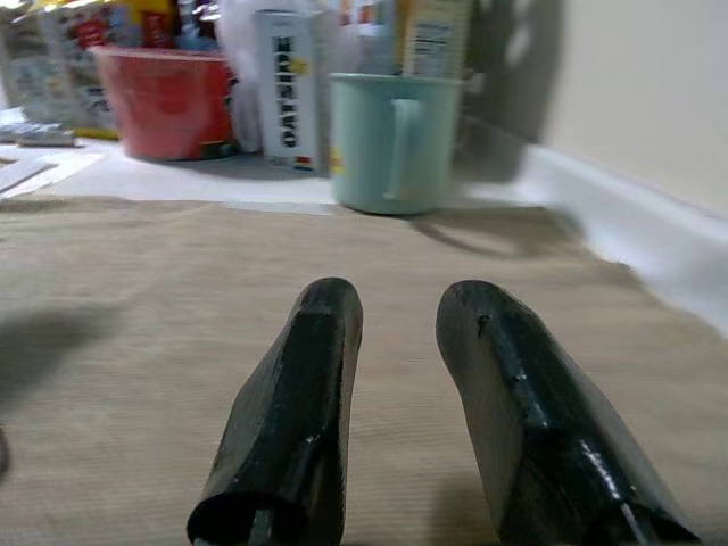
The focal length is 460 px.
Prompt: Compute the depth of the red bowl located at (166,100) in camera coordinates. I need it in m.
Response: 0.376

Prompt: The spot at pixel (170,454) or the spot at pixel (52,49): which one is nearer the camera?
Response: spot at pixel (170,454)

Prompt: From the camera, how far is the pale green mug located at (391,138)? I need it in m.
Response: 0.272

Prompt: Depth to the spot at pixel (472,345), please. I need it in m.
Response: 0.082

